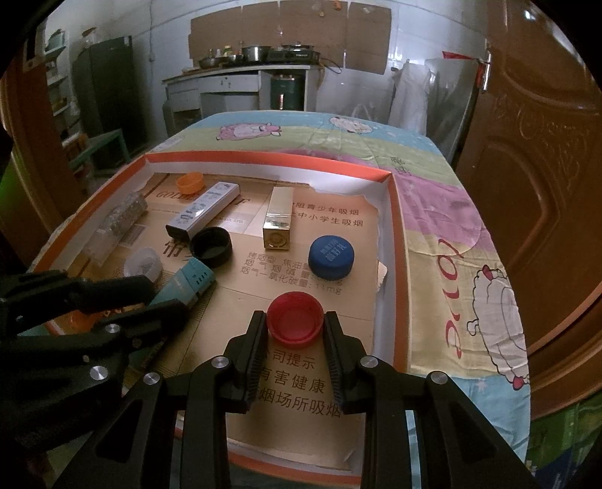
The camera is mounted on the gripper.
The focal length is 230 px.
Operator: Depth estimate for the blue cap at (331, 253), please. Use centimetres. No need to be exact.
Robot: 14 cm
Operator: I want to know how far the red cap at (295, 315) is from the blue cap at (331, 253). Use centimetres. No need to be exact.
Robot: 4 cm
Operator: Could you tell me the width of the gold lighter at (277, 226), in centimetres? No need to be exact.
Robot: 2 cm
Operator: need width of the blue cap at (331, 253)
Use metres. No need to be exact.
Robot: 0.03 m
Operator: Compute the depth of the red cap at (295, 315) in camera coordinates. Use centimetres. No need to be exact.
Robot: 12 cm
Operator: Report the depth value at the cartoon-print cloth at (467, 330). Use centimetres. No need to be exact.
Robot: 13 cm
